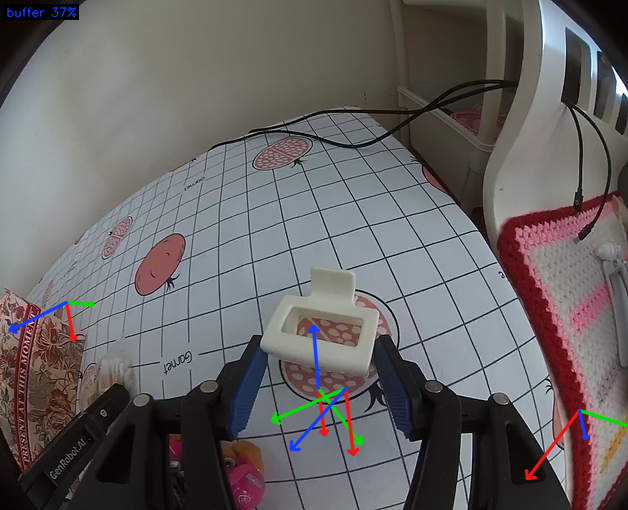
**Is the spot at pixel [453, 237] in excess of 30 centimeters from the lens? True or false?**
False

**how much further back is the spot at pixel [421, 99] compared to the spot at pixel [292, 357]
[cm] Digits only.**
14.7

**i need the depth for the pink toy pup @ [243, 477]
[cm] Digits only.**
7.7

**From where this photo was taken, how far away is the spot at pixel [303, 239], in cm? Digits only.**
17.4

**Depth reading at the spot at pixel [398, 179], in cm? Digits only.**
18.9

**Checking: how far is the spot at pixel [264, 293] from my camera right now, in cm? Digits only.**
15.8

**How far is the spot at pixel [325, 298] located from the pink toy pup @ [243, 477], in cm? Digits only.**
10.1

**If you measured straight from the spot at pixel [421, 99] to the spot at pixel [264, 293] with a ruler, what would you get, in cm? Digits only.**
33.1

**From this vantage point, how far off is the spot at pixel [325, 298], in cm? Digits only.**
12.9

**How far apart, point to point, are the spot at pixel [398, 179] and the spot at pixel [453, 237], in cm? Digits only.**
7.2

